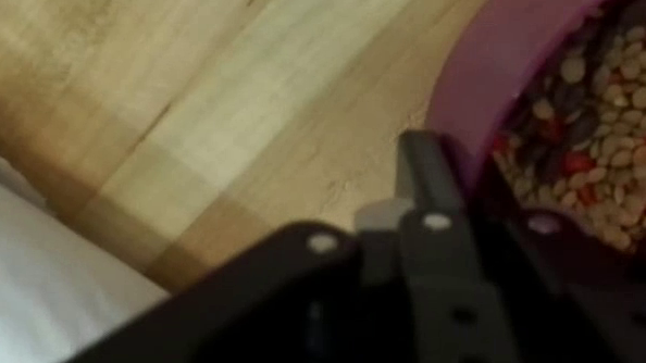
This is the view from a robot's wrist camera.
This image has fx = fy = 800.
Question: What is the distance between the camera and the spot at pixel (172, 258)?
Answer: About 0.239 meters.

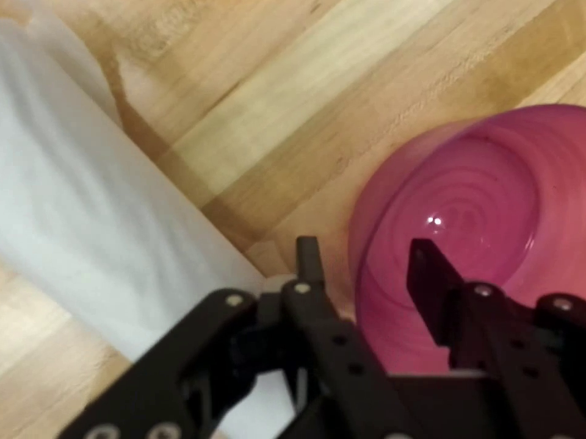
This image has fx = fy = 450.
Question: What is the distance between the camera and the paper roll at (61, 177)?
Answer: About 0.117 meters.

